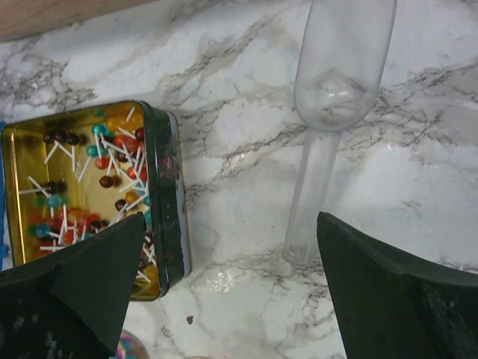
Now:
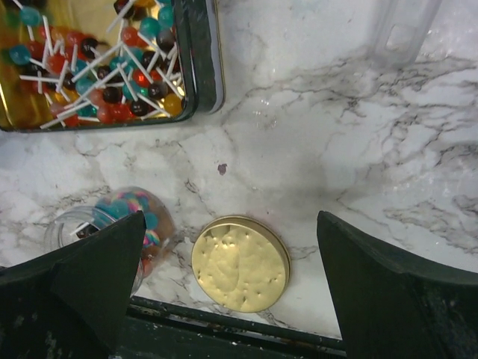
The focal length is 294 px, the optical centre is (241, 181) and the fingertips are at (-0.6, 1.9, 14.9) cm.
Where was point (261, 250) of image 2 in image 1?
out of view
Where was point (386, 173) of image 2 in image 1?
[307, 331]
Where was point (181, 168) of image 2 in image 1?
[158, 317]
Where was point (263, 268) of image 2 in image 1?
out of view
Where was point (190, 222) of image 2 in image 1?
out of view
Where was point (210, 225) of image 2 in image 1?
out of view
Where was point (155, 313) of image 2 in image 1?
out of view
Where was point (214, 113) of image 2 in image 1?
[184, 279]
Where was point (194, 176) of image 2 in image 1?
[168, 324]
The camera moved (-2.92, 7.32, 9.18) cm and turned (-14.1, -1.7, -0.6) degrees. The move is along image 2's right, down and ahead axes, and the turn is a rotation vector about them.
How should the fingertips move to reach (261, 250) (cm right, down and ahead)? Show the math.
Match in image 1: out of view, so can't triangulate
Depth ≈ 22.6 cm
Right of the camera = (x - centre x) * depth / focal length = (261 - 241) * 22.6 / 294 = 1.5 cm
Down from the camera = (y - centre y) * depth / focal length = (250 - 181) * 22.6 / 294 = 5.3 cm
Offset = (right, down, depth) - fingertips = (1.5, 5.3, 22.6) - (-0.6, 1.9, 14.9) = (2.1, 3.4, 7.7) cm
Between the fingers? no
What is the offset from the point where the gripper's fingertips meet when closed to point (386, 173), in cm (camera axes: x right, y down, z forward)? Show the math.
Match in image 1: (307, 331)
Lens distortion: small
Corrected for the turn = (307, 331) rotated by (14.1, 1.7, 0.6) degrees = (309, 250)
Shift in x = 309 - 386 = -77 px
Pixels from centre = 309 - 241 = 68 px
Depth = (focal length * move right - pixels from centre * move ahead) / shift = (294 * (-2.92) - 68 * 9.18) / (-77) = (-858.48 - 624.24) / (-77) = -1482.72 / (-77) = 19.3 cm
Right of the camera = (x - centre x) * depth / focal length = (386 - 241) * 19.3 / 294 = 9.5 cm
Down from the camera = (y - centre y) * depth / focal length = (173 - 181) * 19.3 / 294 = -0.5 cm
Offset = (right, down, depth) - fingertips = (9.5, -0.5, 19.3) - (-0.6, 1.9, 14.9) = (10.1, -2.4, 4.4) cm
Between the fingers? no
